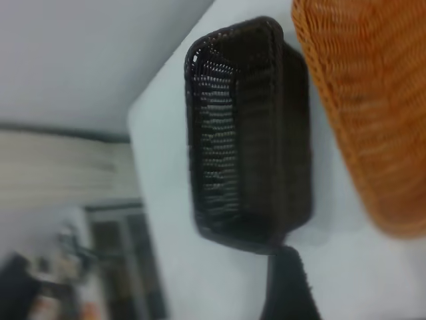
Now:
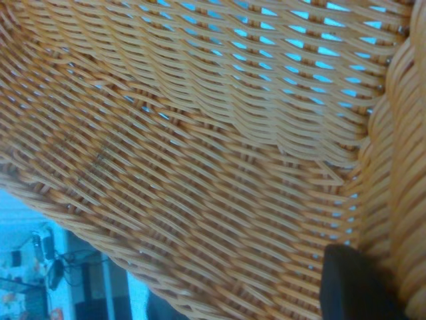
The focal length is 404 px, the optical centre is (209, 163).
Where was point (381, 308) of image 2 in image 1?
on the gripper
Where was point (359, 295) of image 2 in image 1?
on the gripper
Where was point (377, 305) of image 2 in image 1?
on the gripper
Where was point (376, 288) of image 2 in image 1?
on the gripper
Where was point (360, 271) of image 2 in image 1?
on the gripper
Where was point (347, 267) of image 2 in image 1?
on the gripper
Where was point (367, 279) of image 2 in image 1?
on the gripper
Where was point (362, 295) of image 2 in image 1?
on the gripper
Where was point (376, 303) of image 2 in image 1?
on the gripper
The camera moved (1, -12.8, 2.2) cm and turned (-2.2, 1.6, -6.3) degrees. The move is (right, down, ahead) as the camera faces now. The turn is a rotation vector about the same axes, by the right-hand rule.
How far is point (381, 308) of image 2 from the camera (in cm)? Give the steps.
In image 1: it moves with the camera, so can't triangulate
Depth by eye ≈ 8.8 cm
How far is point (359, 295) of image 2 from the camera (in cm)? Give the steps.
In image 1: it moves with the camera, so can't triangulate
Depth by eye ≈ 9.3 cm
